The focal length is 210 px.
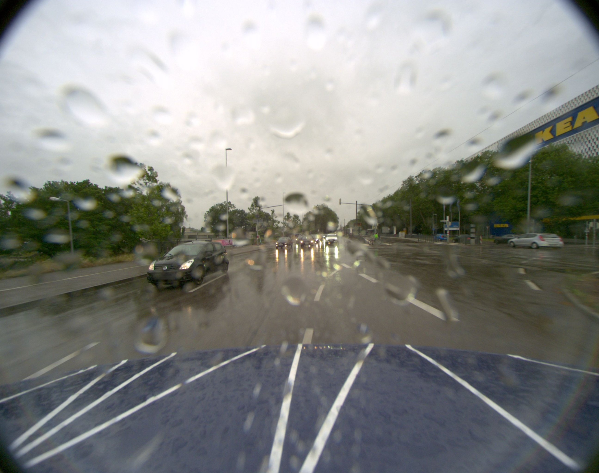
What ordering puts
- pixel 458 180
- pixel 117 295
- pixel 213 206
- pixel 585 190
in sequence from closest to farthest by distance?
pixel 117 295 < pixel 585 190 < pixel 458 180 < pixel 213 206

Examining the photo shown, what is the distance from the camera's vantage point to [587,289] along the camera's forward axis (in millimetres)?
5370

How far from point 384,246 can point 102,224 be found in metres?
43.1

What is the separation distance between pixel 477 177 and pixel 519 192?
12.3 metres

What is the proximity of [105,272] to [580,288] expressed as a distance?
16.9 m

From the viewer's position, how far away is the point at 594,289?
211 inches

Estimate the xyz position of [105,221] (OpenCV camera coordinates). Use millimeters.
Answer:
(-33810, -3031, 36365)

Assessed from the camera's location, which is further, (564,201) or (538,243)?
(564,201)

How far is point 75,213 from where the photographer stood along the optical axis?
30.9m

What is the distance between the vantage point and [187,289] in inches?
284

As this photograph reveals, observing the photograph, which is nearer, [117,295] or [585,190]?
[117,295]

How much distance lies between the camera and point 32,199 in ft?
92.4

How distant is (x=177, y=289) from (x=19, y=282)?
634 cm

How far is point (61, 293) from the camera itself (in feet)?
21.3

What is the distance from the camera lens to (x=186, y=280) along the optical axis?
661 cm

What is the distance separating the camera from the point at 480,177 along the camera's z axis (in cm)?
4720

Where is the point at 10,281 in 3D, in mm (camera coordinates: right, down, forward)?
(-10961, 1602, 7934)

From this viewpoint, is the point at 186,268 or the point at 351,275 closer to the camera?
the point at 186,268

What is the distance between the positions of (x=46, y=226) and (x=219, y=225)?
4322cm

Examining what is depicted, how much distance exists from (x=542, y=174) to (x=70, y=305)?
56.6 m

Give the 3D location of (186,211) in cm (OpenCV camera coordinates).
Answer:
(-2849, -682, 5250)

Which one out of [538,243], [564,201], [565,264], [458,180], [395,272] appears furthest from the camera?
[458,180]

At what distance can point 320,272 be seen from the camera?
9.37 metres
